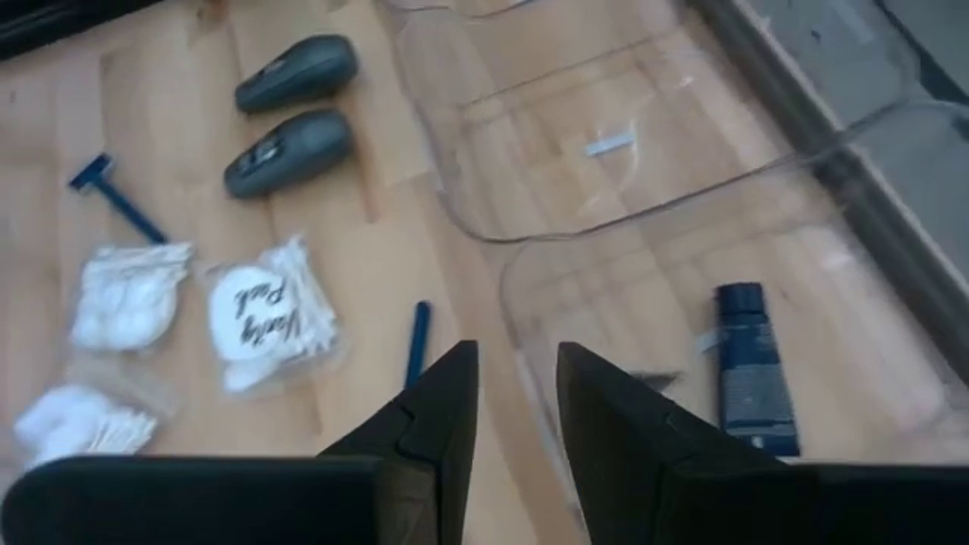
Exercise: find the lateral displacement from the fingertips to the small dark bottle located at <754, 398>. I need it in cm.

right 15.1 centimetres

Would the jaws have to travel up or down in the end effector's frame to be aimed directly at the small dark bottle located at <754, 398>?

down

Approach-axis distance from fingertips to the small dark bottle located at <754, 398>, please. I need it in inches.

~5.8 inches

